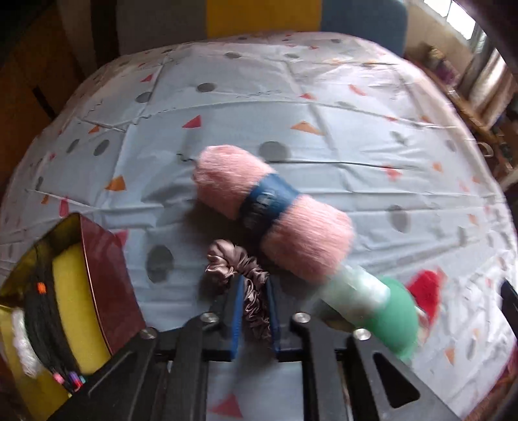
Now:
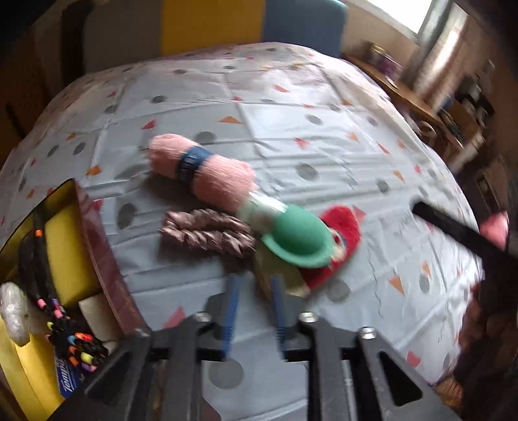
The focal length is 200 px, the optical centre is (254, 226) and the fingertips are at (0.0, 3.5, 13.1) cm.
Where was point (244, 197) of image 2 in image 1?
[339, 272]
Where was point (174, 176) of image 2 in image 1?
[234, 217]
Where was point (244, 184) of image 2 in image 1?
[342, 251]
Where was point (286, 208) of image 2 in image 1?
[388, 294]
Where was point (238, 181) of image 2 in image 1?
[336, 246]
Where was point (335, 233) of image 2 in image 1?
[421, 312]
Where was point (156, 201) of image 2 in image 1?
[203, 250]
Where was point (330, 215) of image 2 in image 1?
[418, 285]
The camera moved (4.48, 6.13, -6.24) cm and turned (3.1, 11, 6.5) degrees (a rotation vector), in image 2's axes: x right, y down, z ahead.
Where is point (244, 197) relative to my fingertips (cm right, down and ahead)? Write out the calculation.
Match in image 1: (339, 272)
Lens distortion: small
Corrected for the turn = (339, 272) rotated by (-3.1, -11, -6.5) degrees = (302, 273)
Shift in y = 273 - 197 = 76 px
Pixels from centre = 273 - 226 = 47 px
Depth = (focal length · move down - pixels from centre · move ahead) / shift = (200 · 6.13 - 47 · (-6.24)) / 76 = (1226 - (-293.28)) / 76 = 1519.28 / 76 = 20.0 cm
Right of the camera = (x - centre x) · depth / focal length = (244 - 254) · 20.0 / 200 = -1.0 cm
Down from the camera = (y - centre y) · depth / focal length = (197 - 226) · 20.0 / 200 = -2.9 cm
Offset = (right, down, depth) - fingertips = (-1.0, -2.9, 20.0) - (0.0, 3.5, 13.1) = (-1.0, -6.4, 6.9) cm
If I closed now, would that point be between the fingertips? no
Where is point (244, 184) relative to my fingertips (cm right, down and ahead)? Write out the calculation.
Match in image 1: (342, 251)
Lens distortion: small
Corrected for the turn = (342, 251) rotated by (-3.1, -11, -6.5) degrees = (302, 253)
Shift in y = 253 - 184 = 69 px
Pixels from centre = 253 - 226 = 27 px
Depth = (focal length · move down - pixels from centre · move ahead) / shift = (200 · 6.13 - 27 · (-6.24)) / 69 = (1226 - (-168.48)) / 69 = 1394.48 / 69 = 20.2 cm
Right of the camera = (x - centre x) · depth / focal length = (244 - 254) · 20.2 / 200 = -1.0 cm
Down from the camera = (y - centre y) · depth / focal length = (184 - 226) · 20.2 / 200 = -4.2 cm
Offset = (right, down, depth) - fingertips = (-1.0, -4.2, 20.2) - (0.0, 3.5, 13.1) = (-1.0, -7.7, 7.1) cm
If I closed now, would that point be between the fingertips? no
